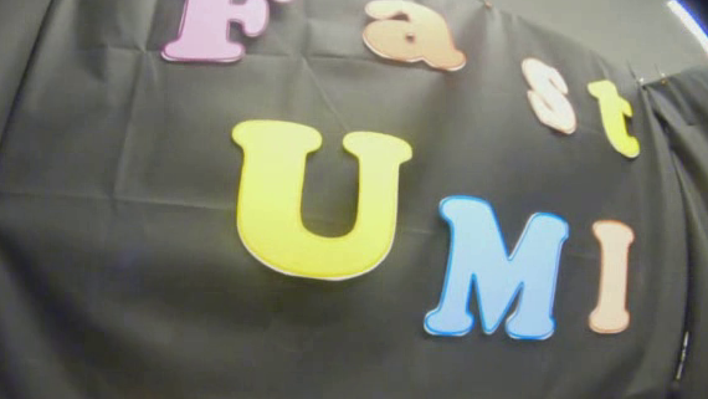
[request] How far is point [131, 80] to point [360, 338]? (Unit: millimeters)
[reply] Roughly 780 mm in a straight line.
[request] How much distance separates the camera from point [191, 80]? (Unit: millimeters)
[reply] Around 785 mm.
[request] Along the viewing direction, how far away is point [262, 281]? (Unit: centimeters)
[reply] Roughly 70.2 cm from the viewpoint.
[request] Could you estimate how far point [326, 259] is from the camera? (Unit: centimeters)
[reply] Roughly 73.1 cm from the viewpoint.
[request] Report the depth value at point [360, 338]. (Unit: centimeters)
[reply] Approximately 73.0 cm.
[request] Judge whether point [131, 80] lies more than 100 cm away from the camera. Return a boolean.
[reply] False
